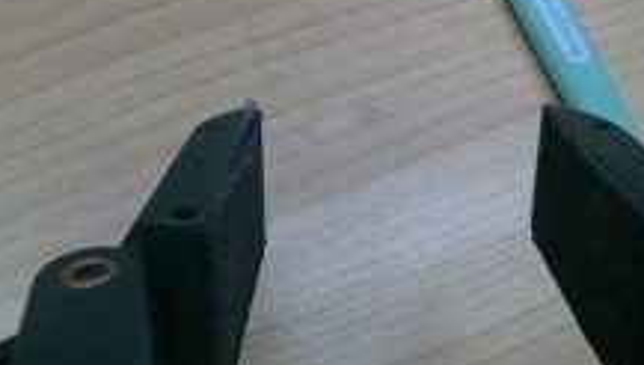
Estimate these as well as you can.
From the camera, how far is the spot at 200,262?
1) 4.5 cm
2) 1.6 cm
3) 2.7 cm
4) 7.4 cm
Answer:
4)
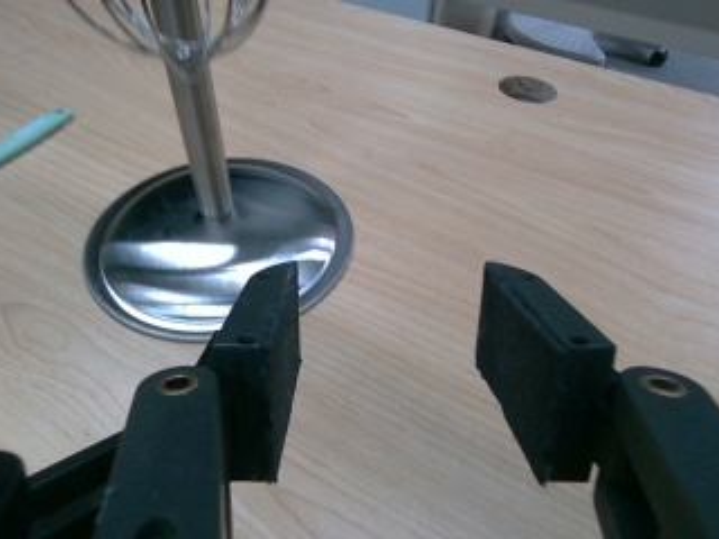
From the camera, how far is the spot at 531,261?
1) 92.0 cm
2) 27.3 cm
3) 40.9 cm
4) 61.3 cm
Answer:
2)
